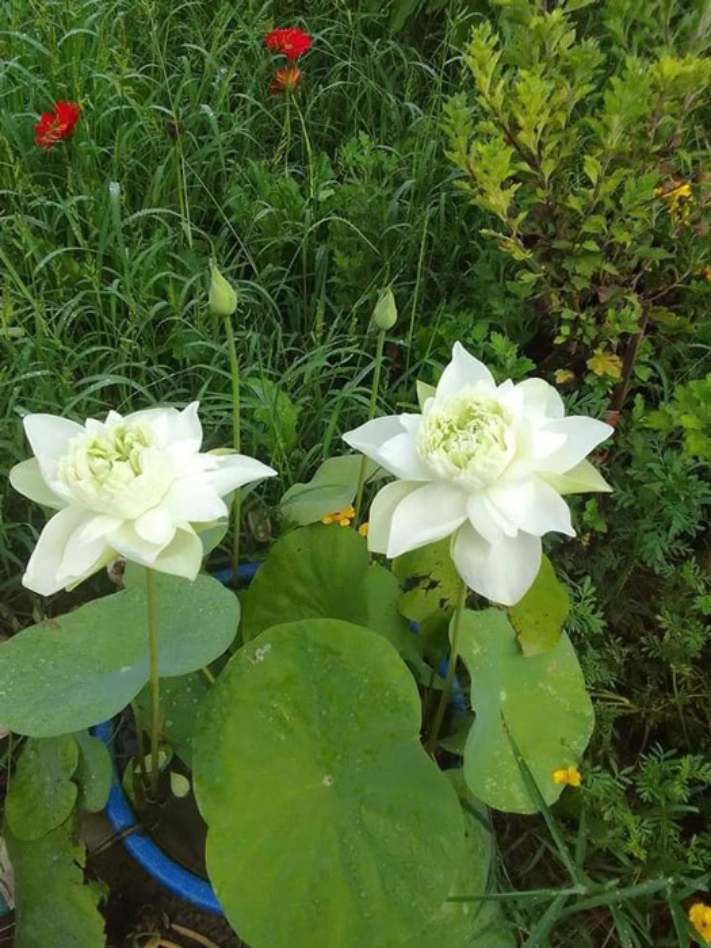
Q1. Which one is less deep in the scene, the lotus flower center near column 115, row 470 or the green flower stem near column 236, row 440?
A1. the lotus flower center

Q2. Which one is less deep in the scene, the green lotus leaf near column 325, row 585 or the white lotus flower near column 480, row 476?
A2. the white lotus flower

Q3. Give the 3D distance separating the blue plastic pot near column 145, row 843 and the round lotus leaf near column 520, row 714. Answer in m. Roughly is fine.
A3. 0.31 metres

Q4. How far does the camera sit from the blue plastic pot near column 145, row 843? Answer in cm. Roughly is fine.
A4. 107 centimetres

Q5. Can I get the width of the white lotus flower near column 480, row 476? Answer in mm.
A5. 167 millimetres

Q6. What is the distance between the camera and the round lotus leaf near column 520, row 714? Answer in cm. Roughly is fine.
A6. 104 centimetres

